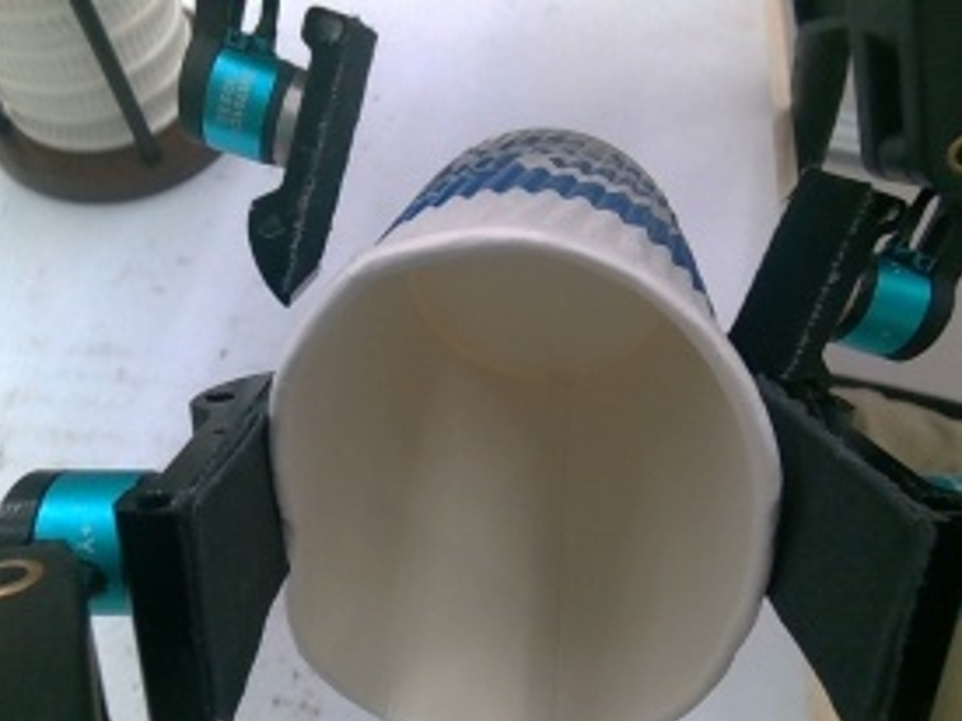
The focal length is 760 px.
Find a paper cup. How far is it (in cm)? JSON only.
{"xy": [522, 439], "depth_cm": 14.8}
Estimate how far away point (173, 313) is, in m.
0.28
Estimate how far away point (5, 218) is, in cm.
29.3
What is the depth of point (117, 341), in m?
0.27
